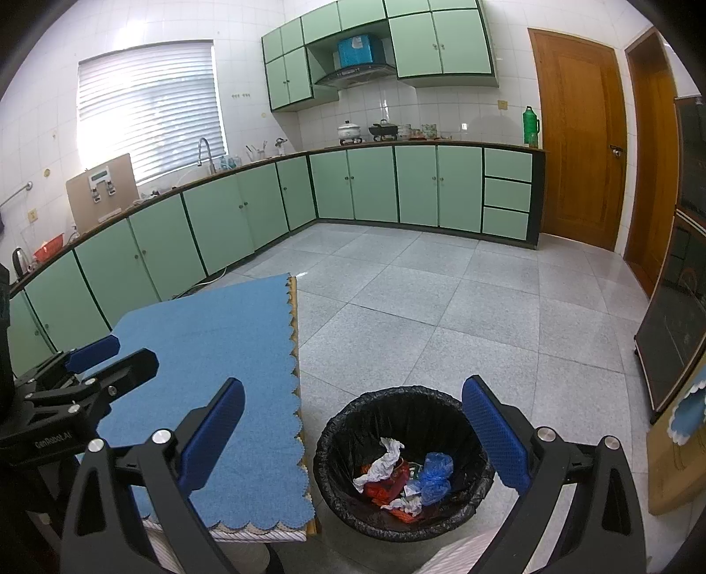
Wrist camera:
Would point [515, 209] be more than 10 feet from the camera in this shot? Reply YES or NO.
=> NO.
Where in the image can you see the bin?
=> [404, 459]
Give the range difference of point [269, 244] relative to point [568, 349].
=> About 4.7 feet.
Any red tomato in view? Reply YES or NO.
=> NO.
